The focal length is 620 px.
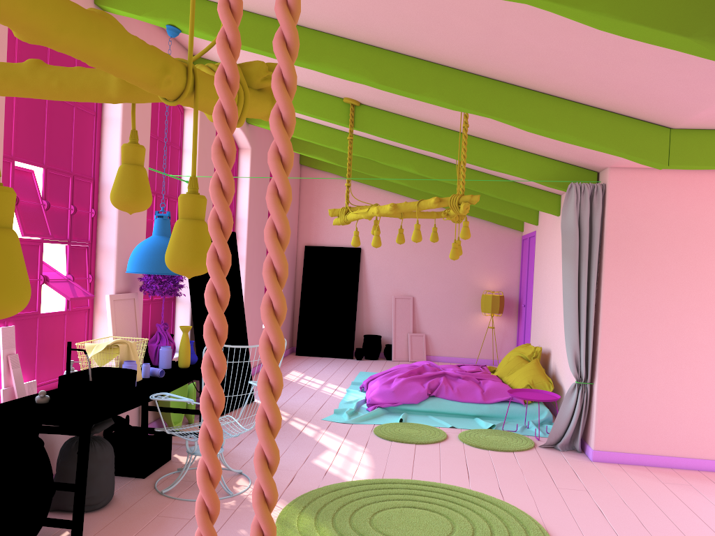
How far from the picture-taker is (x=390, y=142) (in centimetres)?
850

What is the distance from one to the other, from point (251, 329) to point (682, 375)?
611 cm

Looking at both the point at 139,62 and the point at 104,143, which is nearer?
the point at 139,62

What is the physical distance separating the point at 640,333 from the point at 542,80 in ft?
9.93

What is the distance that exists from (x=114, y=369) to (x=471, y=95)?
133 inches

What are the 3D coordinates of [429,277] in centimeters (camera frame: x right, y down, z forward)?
(144, 5, 1235)

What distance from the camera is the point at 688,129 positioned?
14.6 feet

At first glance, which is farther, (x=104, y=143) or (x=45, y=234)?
(x=104, y=143)

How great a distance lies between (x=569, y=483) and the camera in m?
5.49

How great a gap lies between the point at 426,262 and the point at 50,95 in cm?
1110

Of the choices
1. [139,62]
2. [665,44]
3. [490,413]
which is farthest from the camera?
[490,413]

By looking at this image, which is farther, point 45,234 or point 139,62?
point 45,234

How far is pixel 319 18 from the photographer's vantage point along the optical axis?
14.8 feet

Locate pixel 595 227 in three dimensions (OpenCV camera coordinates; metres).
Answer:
(2.38, -0.47, 6.20)

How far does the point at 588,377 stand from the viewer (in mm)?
6240

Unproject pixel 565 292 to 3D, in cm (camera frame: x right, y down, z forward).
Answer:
(213, 17, 634)

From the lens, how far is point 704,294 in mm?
6031

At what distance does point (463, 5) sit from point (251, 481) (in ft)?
12.8

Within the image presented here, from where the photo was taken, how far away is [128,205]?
1536 mm

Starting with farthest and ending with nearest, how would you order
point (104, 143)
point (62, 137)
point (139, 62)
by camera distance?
point (104, 143) > point (62, 137) > point (139, 62)

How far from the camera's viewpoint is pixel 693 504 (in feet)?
16.7

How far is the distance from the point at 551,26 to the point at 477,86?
1196mm

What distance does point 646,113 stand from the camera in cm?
432
